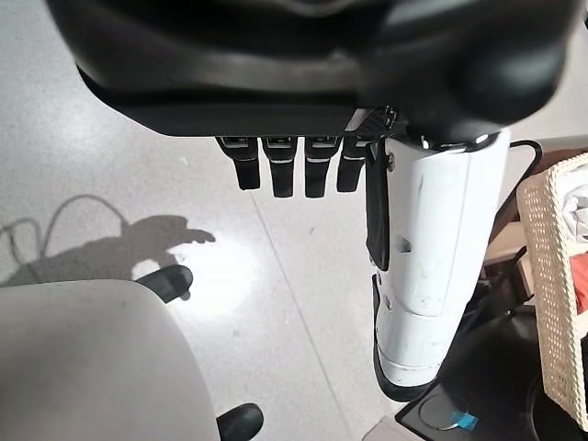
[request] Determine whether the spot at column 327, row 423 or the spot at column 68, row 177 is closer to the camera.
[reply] the spot at column 68, row 177
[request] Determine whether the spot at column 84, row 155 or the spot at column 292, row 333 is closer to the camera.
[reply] the spot at column 84, row 155
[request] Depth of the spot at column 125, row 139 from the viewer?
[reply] ~67.7 cm
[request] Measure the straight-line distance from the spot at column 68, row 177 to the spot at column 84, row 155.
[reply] ~5.8 cm
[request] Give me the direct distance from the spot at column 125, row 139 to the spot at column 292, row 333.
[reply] ~61.5 cm
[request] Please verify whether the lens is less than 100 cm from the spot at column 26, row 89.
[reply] yes
